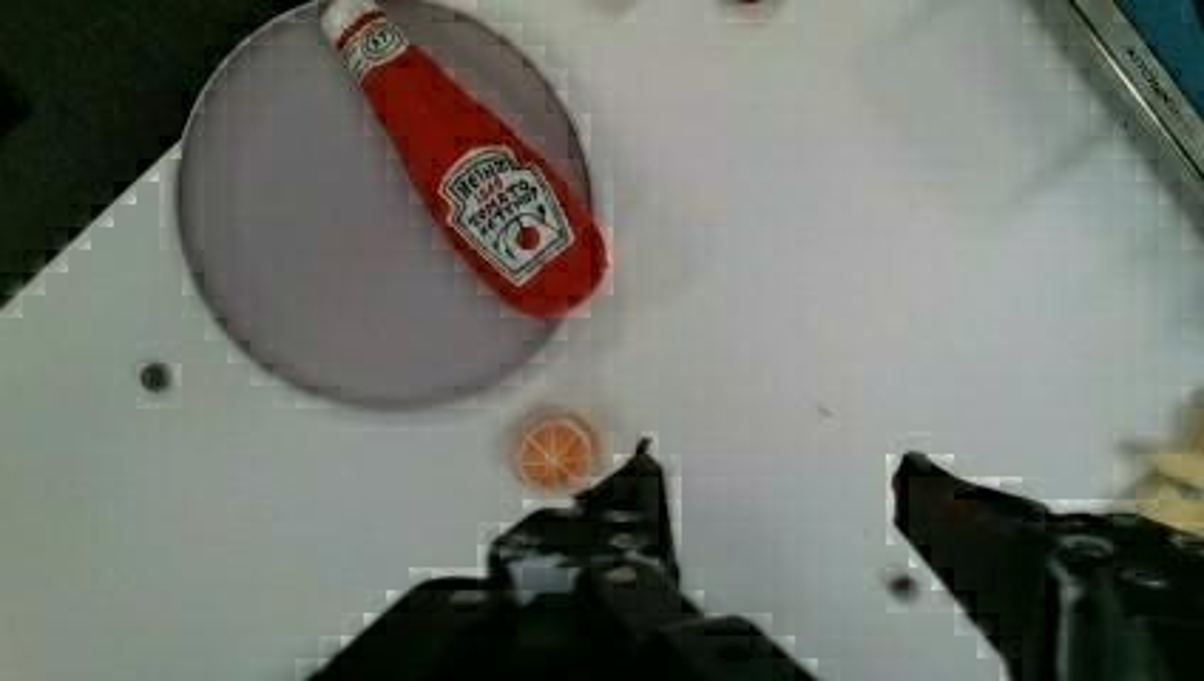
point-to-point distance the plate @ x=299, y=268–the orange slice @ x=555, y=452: 19 cm
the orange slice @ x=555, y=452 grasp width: 6 cm
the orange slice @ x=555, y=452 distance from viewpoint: 54 cm
